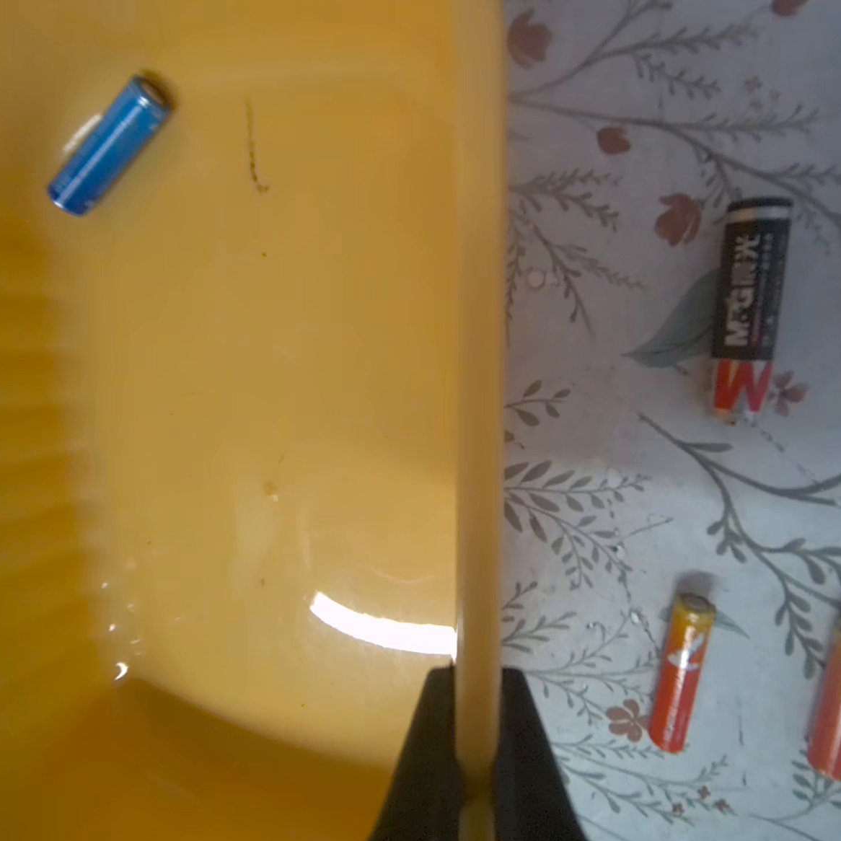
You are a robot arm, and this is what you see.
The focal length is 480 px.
The longest measurement of the blue battery is around two inches.
The depth of the blue battery is five inches.
